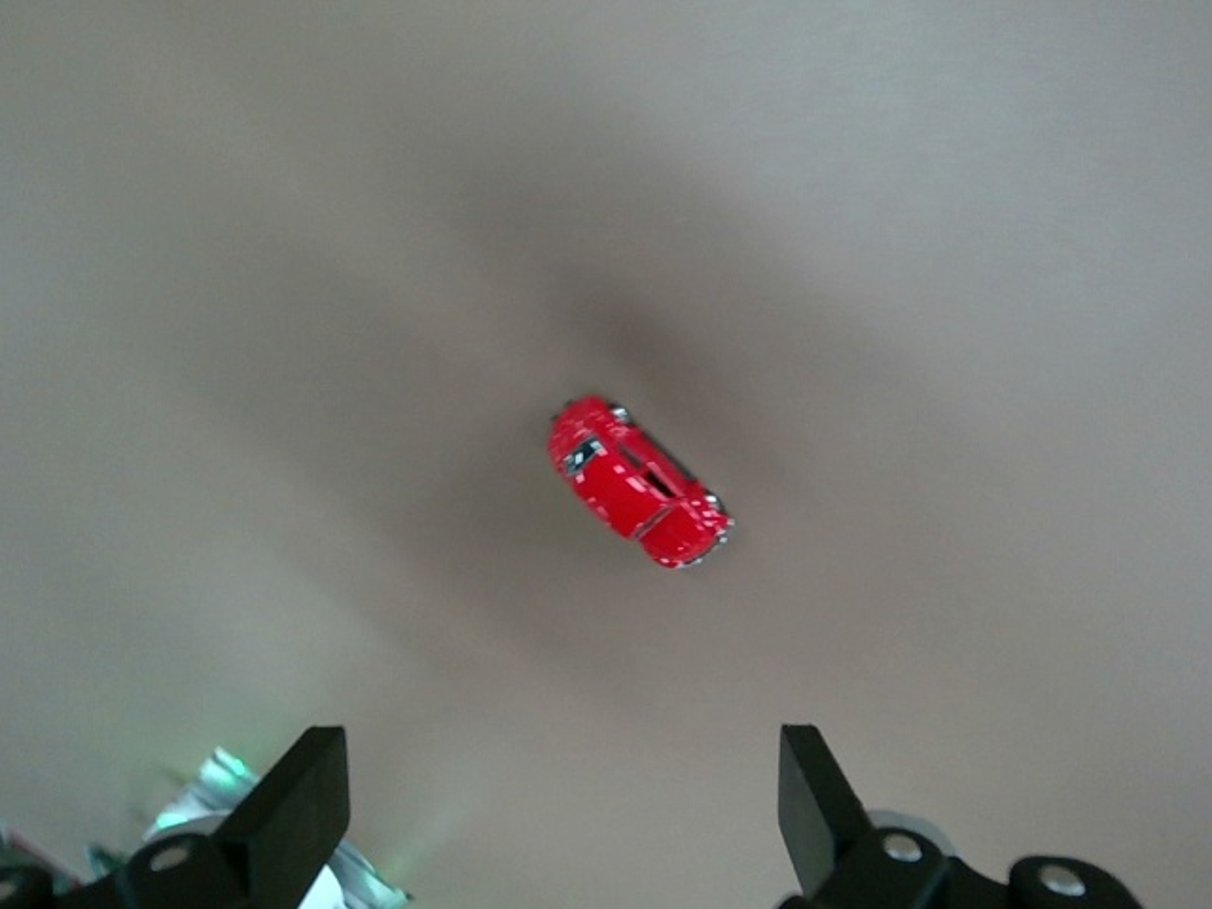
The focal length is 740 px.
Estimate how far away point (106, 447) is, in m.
0.41
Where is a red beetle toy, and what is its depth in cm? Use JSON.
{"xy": [637, 487], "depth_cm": 30.1}
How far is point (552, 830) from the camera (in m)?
0.45
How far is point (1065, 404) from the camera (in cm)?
28.5
